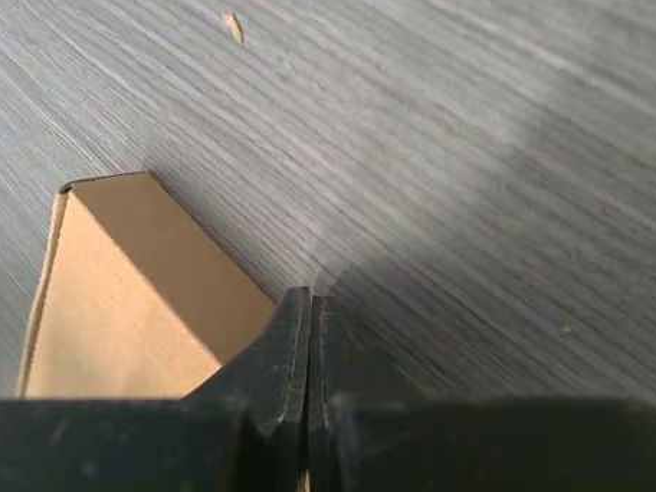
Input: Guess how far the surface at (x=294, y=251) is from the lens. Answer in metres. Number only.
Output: 0.159
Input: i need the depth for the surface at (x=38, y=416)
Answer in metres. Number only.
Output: 0.033
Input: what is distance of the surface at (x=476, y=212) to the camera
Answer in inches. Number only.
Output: 4.8
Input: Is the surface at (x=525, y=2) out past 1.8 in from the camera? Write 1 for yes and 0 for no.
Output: 1
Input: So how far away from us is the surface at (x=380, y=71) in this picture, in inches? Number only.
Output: 5.1
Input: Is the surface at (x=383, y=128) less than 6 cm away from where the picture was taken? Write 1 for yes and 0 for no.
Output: 0
